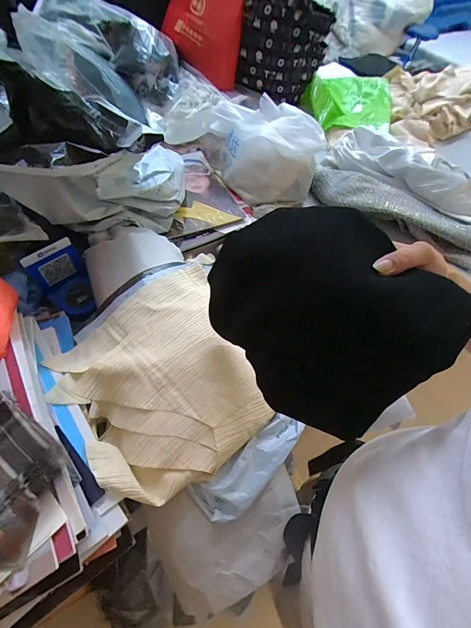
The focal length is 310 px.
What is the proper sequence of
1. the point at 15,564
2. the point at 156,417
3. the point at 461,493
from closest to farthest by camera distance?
the point at 461,493 < the point at 15,564 < the point at 156,417

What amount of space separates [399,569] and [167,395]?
1.108ft

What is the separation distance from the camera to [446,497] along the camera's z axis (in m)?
0.219

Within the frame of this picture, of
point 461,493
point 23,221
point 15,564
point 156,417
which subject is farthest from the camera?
point 23,221

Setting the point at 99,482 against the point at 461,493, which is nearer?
the point at 461,493

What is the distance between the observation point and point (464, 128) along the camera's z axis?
1.224 m

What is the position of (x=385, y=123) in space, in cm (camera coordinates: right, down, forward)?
(53.7, -68.3, 110.2)

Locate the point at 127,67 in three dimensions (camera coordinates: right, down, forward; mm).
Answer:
(-331, -753, 941)

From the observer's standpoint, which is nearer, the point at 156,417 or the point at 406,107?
the point at 156,417

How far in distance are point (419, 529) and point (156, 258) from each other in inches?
22.38

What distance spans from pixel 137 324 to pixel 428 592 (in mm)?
474

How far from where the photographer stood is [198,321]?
54.4 centimetres

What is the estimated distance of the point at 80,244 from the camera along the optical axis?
663 mm

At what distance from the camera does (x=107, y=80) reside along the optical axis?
0.810 meters

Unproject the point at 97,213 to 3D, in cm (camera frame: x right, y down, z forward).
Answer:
(-28.8, -21.0, 64.4)

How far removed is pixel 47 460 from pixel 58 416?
12.0 centimetres

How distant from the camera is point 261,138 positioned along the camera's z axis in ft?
2.652

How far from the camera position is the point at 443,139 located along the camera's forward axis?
1.165 m

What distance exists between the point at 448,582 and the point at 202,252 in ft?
2.358

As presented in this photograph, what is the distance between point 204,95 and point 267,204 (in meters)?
0.449

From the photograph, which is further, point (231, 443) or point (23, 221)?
point (23, 221)

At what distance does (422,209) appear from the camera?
0.880 metres

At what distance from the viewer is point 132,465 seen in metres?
0.435
